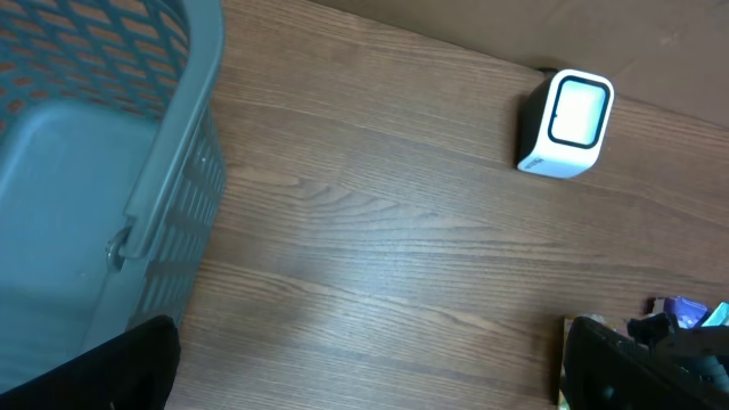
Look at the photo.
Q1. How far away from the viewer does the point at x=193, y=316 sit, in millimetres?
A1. 424mm, roughly.

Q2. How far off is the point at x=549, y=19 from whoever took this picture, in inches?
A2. I'd say 18.4in.

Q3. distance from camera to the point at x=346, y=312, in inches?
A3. Depth: 17.8in.

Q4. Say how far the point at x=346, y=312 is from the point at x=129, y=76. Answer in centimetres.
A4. That's roughly 33.5cm.

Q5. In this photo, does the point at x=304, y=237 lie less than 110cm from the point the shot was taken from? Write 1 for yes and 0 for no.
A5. 1

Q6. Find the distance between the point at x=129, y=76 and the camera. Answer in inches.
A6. 13.1in from the camera.

